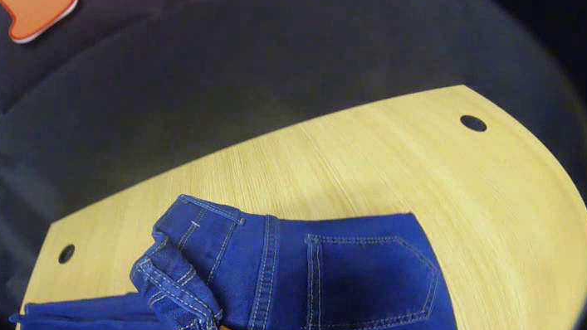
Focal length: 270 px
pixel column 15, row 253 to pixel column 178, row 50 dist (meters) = 0.693
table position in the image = column 333, row 162
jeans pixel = column 324, row 303
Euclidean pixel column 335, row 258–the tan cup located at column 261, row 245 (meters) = tan cup not found
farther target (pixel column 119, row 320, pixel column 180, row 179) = pixel column 180, row 179
